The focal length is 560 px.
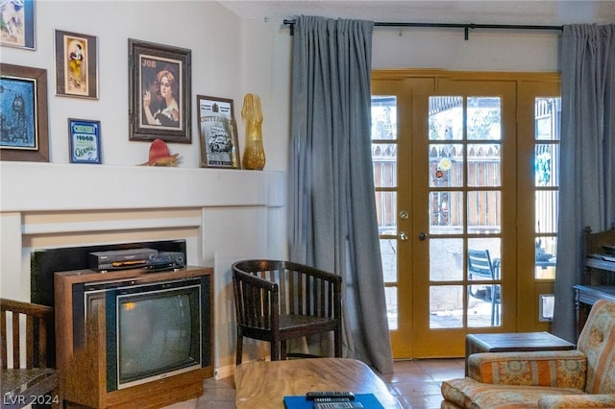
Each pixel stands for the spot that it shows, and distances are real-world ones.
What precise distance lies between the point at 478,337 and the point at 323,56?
210cm

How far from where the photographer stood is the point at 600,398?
1.94 m

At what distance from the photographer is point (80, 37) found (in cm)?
311

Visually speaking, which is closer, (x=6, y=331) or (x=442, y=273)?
(x=6, y=331)

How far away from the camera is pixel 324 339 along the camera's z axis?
12.7 ft

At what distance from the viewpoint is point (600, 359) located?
2312 millimetres

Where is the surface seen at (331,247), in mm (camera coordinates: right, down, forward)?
(160, 290, 3820)

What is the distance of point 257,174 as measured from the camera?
12.3 ft

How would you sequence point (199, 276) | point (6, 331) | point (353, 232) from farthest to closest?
point (353, 232), point (199, 276), point (6, 331)

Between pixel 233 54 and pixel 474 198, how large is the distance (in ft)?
6.59

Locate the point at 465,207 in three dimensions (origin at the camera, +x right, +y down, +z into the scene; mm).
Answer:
(1155, 25, 4117)

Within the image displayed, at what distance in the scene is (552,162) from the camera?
416 centimetres

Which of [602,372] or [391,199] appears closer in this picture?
[602,372]

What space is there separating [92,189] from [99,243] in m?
0.37

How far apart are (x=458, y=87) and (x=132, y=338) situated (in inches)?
110

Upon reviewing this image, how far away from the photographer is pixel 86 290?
112 inches

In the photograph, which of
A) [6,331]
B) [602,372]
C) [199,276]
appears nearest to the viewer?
[602,372]

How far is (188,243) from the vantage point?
11.7ft

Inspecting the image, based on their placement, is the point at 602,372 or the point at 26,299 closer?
the point at 602,372

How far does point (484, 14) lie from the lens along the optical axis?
3.97 meters

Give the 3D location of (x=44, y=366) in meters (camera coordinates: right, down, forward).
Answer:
(-1.25, 0.77, 2.68)

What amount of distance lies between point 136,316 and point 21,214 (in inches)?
30.6

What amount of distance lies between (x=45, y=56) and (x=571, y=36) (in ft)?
11.3
